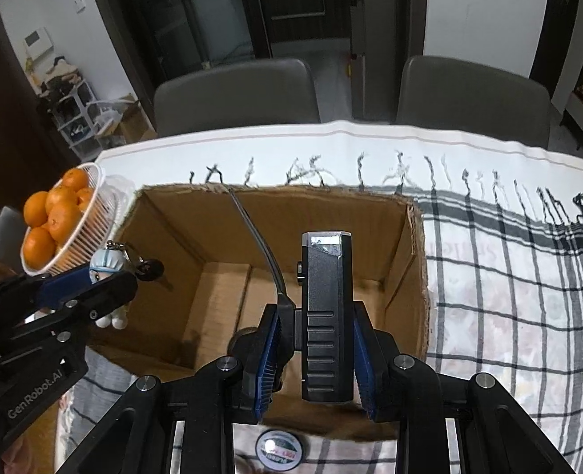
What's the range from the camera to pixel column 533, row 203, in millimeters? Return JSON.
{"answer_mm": 306}

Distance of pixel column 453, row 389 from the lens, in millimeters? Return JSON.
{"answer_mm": 63}

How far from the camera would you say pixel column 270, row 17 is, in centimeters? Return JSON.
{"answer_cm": 229.7}

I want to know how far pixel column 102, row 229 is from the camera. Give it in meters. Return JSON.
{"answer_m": 0.403}

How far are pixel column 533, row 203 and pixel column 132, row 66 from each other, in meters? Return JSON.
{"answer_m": 1.786}

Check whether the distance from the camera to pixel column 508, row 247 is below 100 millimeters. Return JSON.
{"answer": false}

